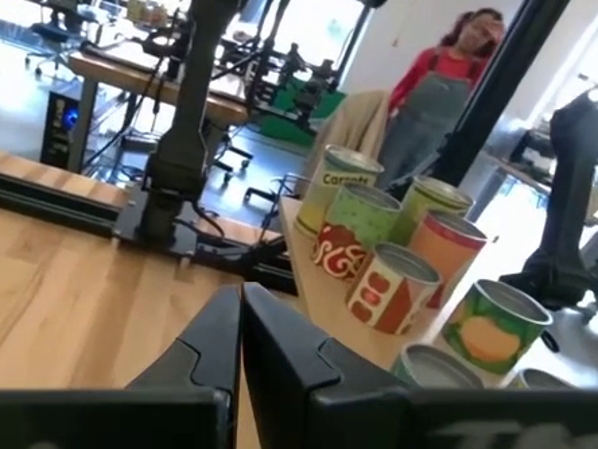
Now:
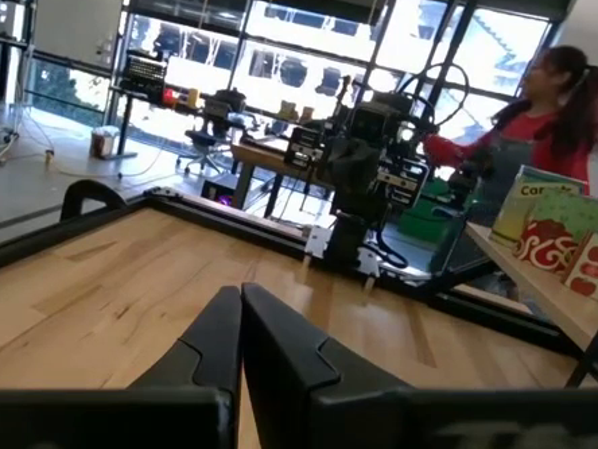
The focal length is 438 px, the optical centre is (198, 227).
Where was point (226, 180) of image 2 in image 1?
[75, 91]
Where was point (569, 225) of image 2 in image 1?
[358, 234]
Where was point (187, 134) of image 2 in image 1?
[34, 28]
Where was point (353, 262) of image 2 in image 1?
[168, 239]
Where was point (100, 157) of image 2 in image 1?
out of view
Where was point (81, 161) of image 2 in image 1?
out of view
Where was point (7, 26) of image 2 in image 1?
out of view
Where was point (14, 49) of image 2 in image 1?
out of view
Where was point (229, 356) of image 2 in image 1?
on the gripper
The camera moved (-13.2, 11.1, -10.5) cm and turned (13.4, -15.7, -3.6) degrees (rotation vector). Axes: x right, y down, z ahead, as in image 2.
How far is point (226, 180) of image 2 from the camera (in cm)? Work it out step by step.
In image 1: (75, 91)
Lens distortion: small
Without the rotation = (75, 91) rotated by (-13.4, 15.7, 3.6) degrees = (206, 198)
Parallax in x = 206 - 226 = -20 px
Pixels from centre = 206 - 198 = 8 px
Depth = (focal length * move right - pixels from centre * move ahead) / parallax = (438 * (-13.2) - 8 * (-10.5)) / (-20) = (-5781.6 - (-84)) / (-20) = -5697.6 / (-20) = 284.9 cm
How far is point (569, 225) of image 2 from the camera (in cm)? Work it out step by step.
In image 1: (358, 234)
Lens distortion: small
Without the rotation = (358, 234) rotated by (-13.4, 15.7, 3.6) degrees = (519, 366)
Parallax in y = 366 - 225 = 141 px
Pixels from centre = 366 - 227 = 139 px
Depth = (focal length * move down - pixels from centre * move ahead) / parallax = (438 * 11.1 - 139 * (-10.5)) / 141 = (4861.8 - (-1459.5)) / 141 = 6321.3 / 141 = 44.8 cm
